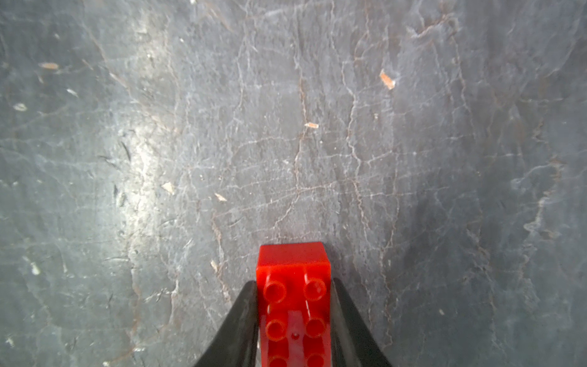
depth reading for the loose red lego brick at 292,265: 84 mm
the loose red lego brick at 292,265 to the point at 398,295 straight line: 71 mm
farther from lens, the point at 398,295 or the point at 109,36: the point at 398,295
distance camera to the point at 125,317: 109 mm
